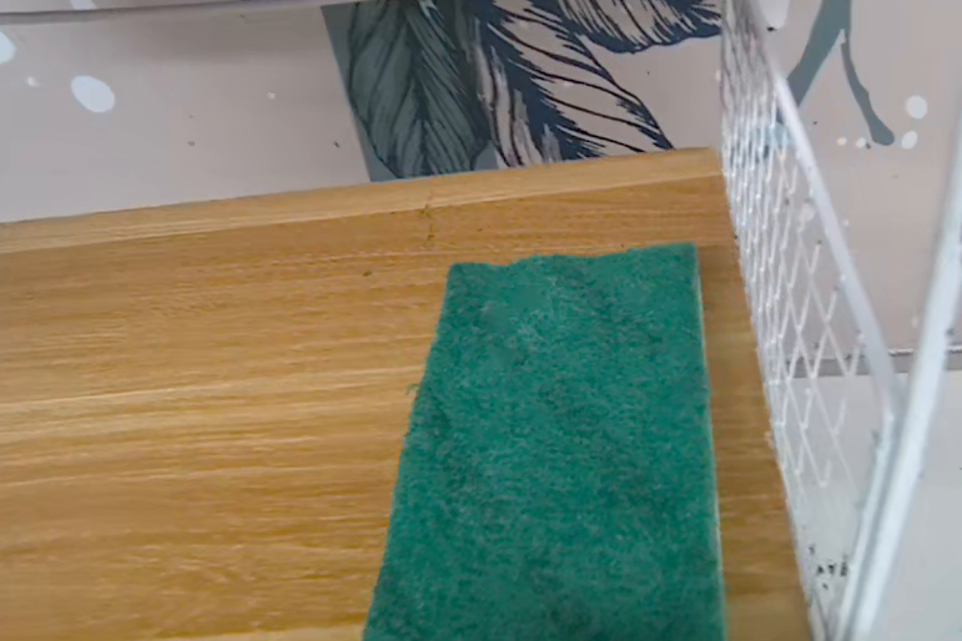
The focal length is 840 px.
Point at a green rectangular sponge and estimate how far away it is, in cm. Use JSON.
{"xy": [547, 615], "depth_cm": 15.8}
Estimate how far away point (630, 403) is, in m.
0.192
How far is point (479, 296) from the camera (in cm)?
22.4
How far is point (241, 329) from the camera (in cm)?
25.7
